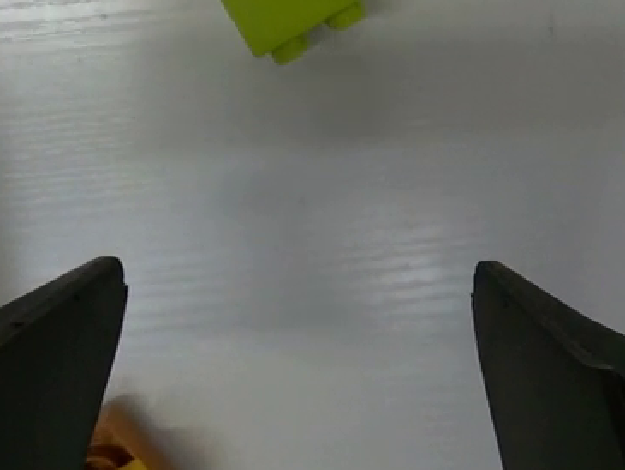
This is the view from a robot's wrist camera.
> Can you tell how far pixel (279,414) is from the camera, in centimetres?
About 22.8cm
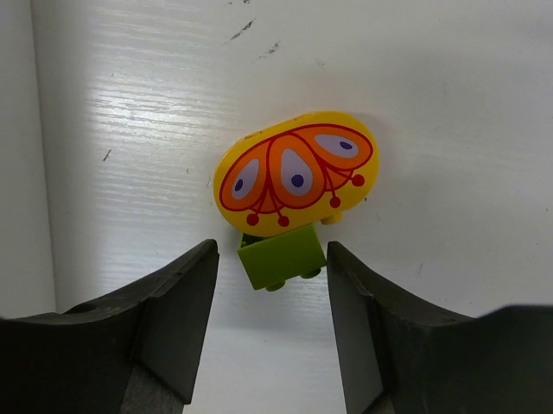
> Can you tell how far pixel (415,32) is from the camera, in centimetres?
About 14.3cm
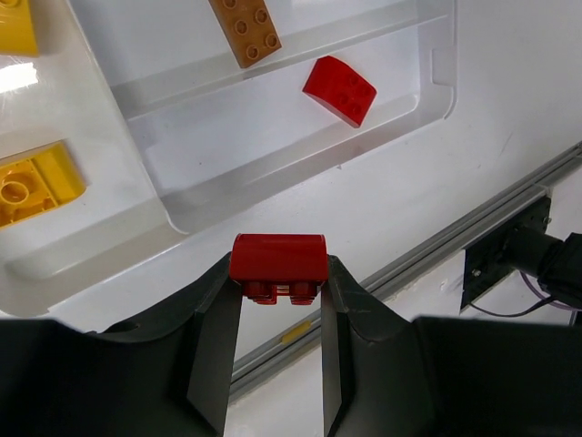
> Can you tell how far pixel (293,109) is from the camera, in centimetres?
About 28.2cm
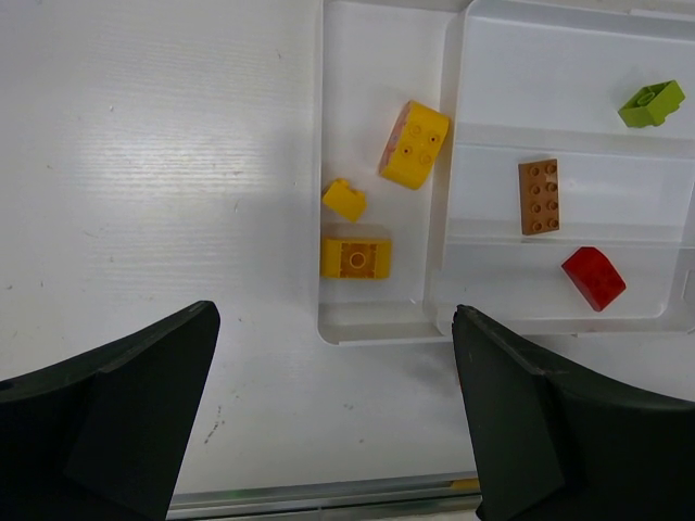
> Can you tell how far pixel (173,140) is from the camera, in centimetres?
About 32.9cm
